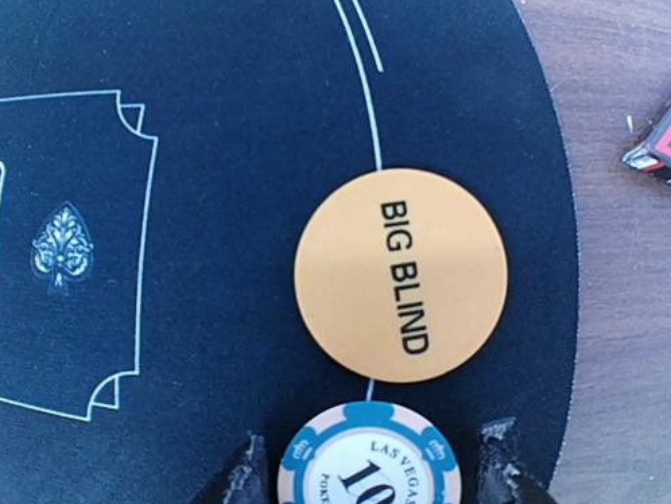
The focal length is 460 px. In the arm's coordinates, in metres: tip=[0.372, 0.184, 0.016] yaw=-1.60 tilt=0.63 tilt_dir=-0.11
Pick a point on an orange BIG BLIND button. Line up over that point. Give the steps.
Orange BIG BLIND button: at (399, 274)
Where the gripper would land: (372, 462)
Offset right in the image ~ 0.007 m
Offset up in the image ~ 0.042 m
Image right, in the arm's axes = (cos(yaw), sin(yaw)) = (cos(-1.60), sin(-1.60)) = (-0.029, -1.000)
Image up, in the arm's axes = (-sin(yaw), cos(yaw)) = (1.000, -0.029)
Move = offset right * image right + offset up * image up = 0.007 * (-0.029, -1.000) + 0.042 * (1.000, -0.029) = (0.042, -0.008) m
Goal = tip + move = (0.372, 0.184) + (0.042, -0.008) = (0.414, 0.176) m
Distance to move = sqrt(0.042**2 + (-0.008)**2) = 0.043 m
Already lined up (within 0.02 m)? 0.043 >= 0.02, so no
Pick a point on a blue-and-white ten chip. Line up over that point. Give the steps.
Blue-and-white ten chip: at (369, 457)
Where the gripper would land: (372, 462)
Offset right in the image ~ 0.000 m
Offset up in the image ~ 0.003 m
Image right, in the arm's axes = (cos(yaw), sin(yaw)) = (cos(-1.60), sin(-1.60)) = (-0.029, -1.000)
Image up, in the arm's axes = (-sin(yaw), cos(yaw)) = (1.000, -0.029)
Move = offset right * image right + offset up * image up = 0.000 * (-0.029, -1.000) + 0.003 * (1.000, -0.029) = (0.003, 0.000) m
Goal = tip + move = (0.372, 0.184) + (0.003, 0.000) = (0.375, 0.184) m
Distance to move = sqrt(0.003**2 + 0.000**2) = 0.003 m
Already lined up (within 0.02 m)? 0.003 < 0.02, so yes
